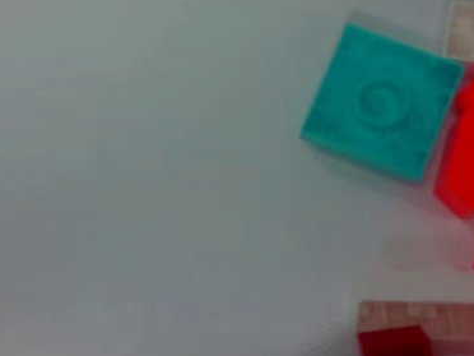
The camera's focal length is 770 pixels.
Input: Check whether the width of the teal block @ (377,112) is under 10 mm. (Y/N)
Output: N
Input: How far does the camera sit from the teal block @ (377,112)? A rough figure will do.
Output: 196 mm
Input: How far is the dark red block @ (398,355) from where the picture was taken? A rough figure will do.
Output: 179 mm
